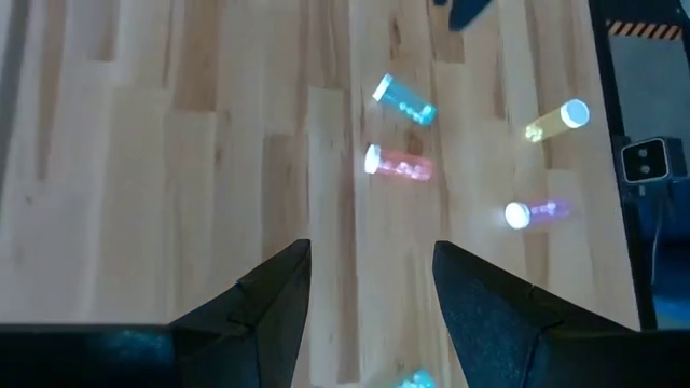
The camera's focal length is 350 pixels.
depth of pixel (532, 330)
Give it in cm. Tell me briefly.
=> 6.1 cm.
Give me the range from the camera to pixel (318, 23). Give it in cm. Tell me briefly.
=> 36.4 cm from the camera.
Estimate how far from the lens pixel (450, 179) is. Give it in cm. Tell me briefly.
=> About 36.7 cm.
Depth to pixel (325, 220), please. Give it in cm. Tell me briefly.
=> Close to 33.5 cm.
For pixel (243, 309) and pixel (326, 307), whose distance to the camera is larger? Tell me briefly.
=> Pixel (326, 307) is further away.
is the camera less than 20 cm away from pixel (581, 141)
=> nope
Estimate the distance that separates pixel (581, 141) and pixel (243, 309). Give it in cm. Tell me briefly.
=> Roughly 46.2 cm in a straight line.
